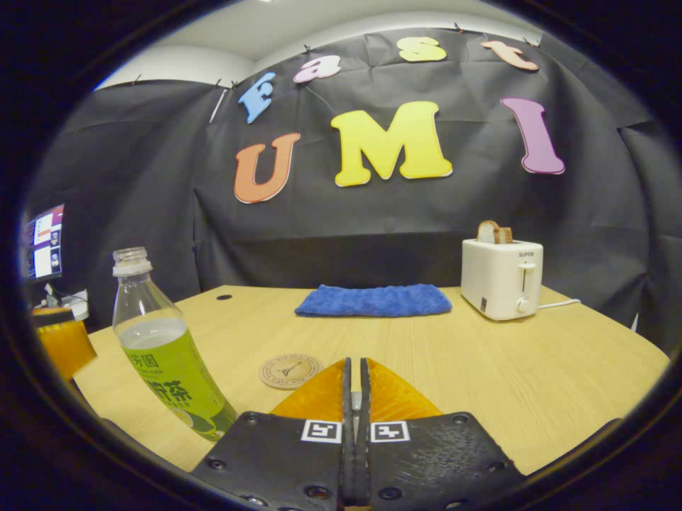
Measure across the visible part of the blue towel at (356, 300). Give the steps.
True span ≈ 34.5 cm
Opposite edges: (302, 301), (449, 300)
Span in pixels = sqrt((449 - 302)^2 + (301 - 300)^2) = 147 px
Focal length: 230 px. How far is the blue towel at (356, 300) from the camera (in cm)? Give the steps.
Distance = focal length * true span / span in pixels = 230 * 34.5 / 147 = 54.0 cm
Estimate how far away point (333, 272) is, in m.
0.690
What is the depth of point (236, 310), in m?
0.512
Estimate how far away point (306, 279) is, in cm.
72.0
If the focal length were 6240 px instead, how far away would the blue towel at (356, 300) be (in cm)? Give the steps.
Distance = focal length * true span / span in pixels = 6240 * 34.5 / 147 = 1464.5 cm
